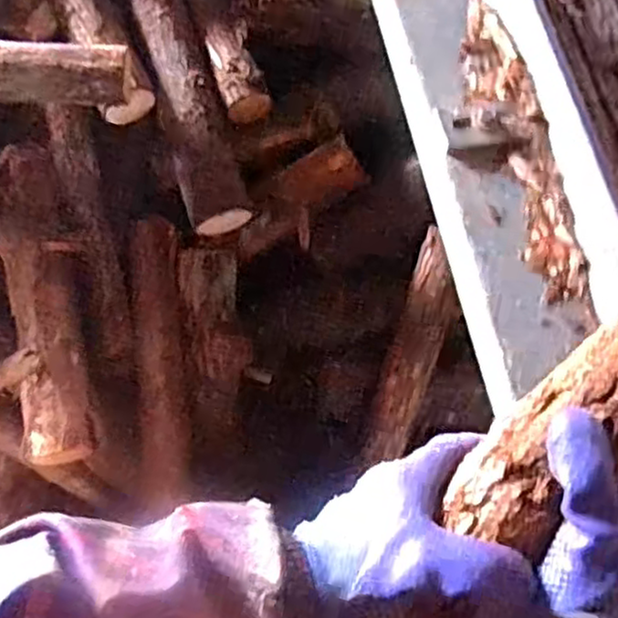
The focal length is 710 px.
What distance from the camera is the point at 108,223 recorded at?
112.1cm

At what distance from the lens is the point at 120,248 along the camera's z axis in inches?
43.72

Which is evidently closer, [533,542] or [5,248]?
[533,542]

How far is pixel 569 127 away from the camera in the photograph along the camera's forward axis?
622mm

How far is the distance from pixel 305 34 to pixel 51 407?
0.72 meters

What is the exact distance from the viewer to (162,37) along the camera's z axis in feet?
3.85

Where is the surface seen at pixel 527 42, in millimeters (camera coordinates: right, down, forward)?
(194, -239, 654)

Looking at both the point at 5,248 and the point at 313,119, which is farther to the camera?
the point at 313,119

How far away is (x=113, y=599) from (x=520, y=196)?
0.45 metres

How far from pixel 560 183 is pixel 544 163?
22 mm

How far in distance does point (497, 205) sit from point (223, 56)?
2.345ft

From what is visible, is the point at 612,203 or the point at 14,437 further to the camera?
the point at 14,437

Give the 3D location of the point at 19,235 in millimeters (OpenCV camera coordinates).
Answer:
(-446, -114, 1065)

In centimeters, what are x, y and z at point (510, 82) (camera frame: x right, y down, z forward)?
(17.6, -20.0, 64.4)

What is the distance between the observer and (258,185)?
121.7 centimetres

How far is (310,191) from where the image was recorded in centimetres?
125.4

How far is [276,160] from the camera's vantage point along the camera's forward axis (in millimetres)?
1217

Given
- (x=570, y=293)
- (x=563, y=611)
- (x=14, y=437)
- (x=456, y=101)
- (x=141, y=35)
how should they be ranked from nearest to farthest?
(x=563, y=611)
(x=570, y=293)
(x=456, y=101)
(x=14, y=437)
(x=141, y=35)

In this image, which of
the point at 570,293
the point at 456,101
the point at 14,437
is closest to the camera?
the point at 570,293

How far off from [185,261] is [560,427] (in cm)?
83.2

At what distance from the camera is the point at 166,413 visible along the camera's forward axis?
1.03m

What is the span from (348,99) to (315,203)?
18.3 centimetres

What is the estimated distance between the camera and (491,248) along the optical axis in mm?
597
